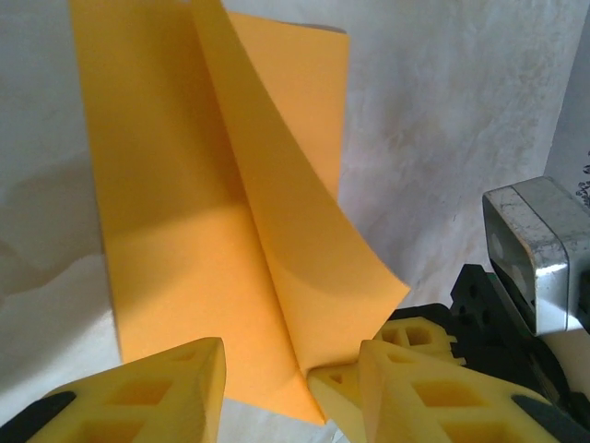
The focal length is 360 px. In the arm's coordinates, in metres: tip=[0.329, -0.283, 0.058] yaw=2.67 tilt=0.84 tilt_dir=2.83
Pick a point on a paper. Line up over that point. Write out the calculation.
Paper: at (230, 245)
Spot straight below the gripper: (198, 299)
Error right in the picture ≈ 0.013 m
Error up in the picture ≈ 0.016 m
Picture right, in the arm's axes = (cos(yaw), sin(yaw)) = (cos(2.67), sin(2.67)) = (-0.891, 0.454)
Picture up, in the arm's axes = (-sin(yaw), cos(yaw)) = (-0.454, -0.891)
Move = error right · picture right + error up · picture up = 0.013 · (-0.891, 0.454) + 0.016 · (-0.454, -0.891) = (-0.019, -0.008) m
Target = tip + move = (0.329, -0.283) + (-0.019, -0.008) = (0.310, -0.291) m
Distance to move = √((-0.019)² + (-0.008)²) = 0.021 m
Lined up before moving (within 0.02 m)? 0.021 ≥ 0.02, so no
